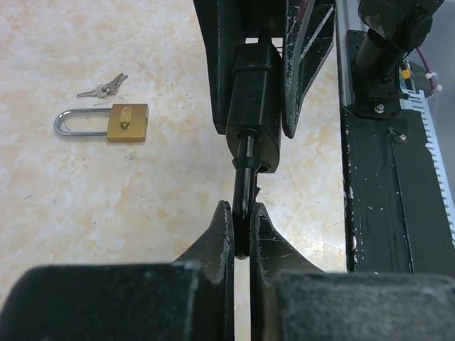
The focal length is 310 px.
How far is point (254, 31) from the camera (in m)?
0.189
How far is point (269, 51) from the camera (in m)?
0.147
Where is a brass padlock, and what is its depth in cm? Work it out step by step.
Pixel: (129, 115)
Endpoints: (54, 122), (147, 122)
Apparent span = 147 - 54 = 93 px
Real span ≈ 11.8 cm
Depth = focal length × real span / apparent span = 310 × 11.8 / 93 = 39.3 cm
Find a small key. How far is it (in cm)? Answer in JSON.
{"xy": [102, 91], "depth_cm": 42.5}
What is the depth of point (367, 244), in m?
0.341
